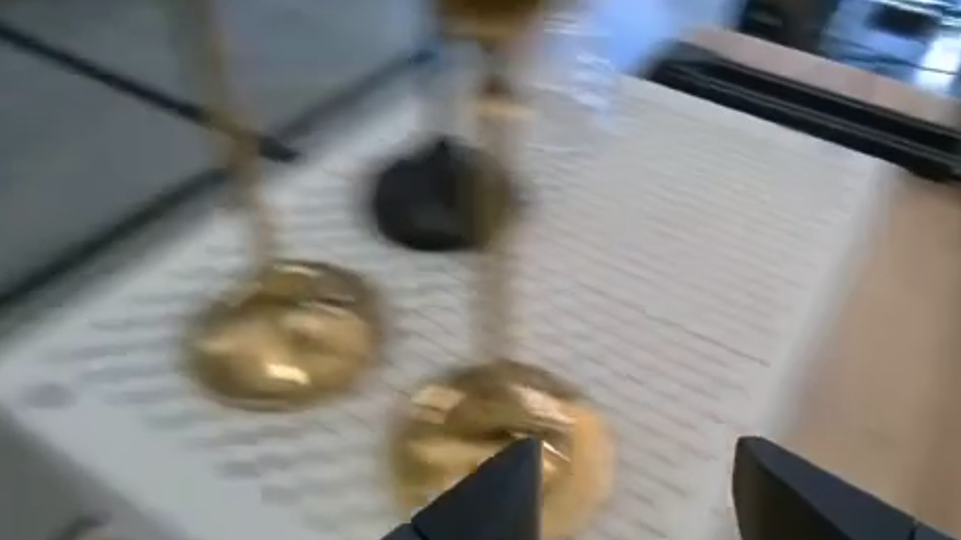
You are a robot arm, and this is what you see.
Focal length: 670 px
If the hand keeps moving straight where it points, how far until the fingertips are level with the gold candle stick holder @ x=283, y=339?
30.5 centimeters.

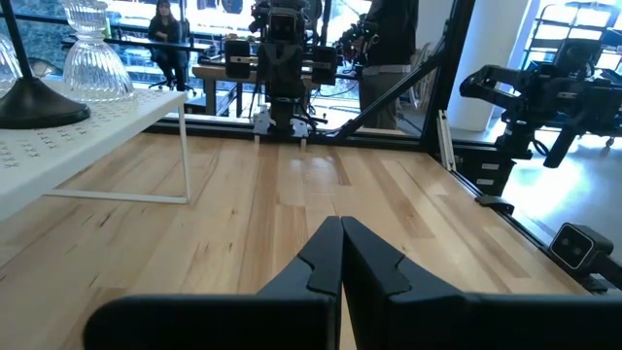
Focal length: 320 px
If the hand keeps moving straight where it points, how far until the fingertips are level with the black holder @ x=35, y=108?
13.9 centimeters.

